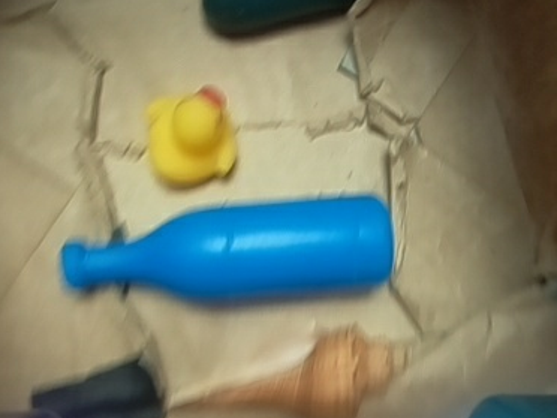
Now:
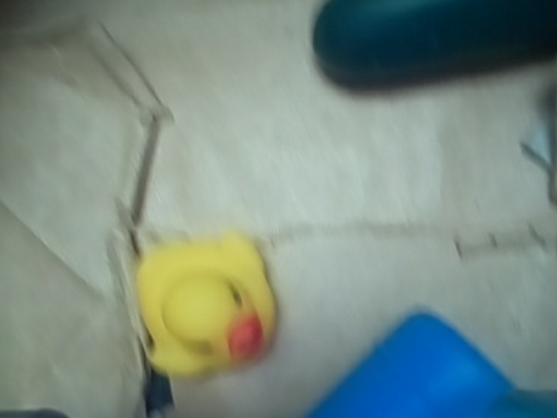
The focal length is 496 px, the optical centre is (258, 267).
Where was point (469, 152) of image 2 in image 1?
[306, 72]
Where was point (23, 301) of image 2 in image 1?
[15, 201]
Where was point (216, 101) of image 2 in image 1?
[142, 53]
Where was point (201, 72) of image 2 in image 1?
[129, 36]
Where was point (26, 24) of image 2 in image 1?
out of view
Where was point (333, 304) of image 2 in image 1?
[234, 174]
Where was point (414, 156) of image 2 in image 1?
[273, 78]
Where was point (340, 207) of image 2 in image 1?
[231, 113]
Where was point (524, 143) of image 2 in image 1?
[339, 64]
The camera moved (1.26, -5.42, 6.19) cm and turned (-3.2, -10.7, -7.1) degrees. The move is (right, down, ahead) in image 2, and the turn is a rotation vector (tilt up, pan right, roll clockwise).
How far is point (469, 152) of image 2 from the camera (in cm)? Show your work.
Match in image 1: (306, 72)
Lens distortion: small
Corrected for the turn = (306, 72) rotated by (3.2, 10.7, 7.1) degrees = (432, 44)
Shift in y = 44 - 152 = -108 px
Pixels from centre = 44 - 267 = -223 px
Depth = (focal length × move down - pixels from centre × move ahead) / shift = (496 × (-5.42) - (-223) × 6.19) / (-108) = (-2688.32 - (-1380.37)) / (-108) = -1307.95 / (-108) = 12.1 cm
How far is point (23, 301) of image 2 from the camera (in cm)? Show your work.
Match in image 1: (15, 201)
Lens distortion: small
Corrected for the turn = (15, 201) rotated by (3.2, 10.7, 7.1) degrees = (130, 156)
Shift in y = 156 - 301 = -145 px
Pixels from centre = 156 - 267 = -111 px
Depth = (focal length × move down - pixels from centre × move ahead) / shift = (496 × (-5.42) - (-111) × 6.19) / (-145) = (-2688.32 - (-687.09)) / (-145) = -2001.23 / (-145) = 13.8 cm
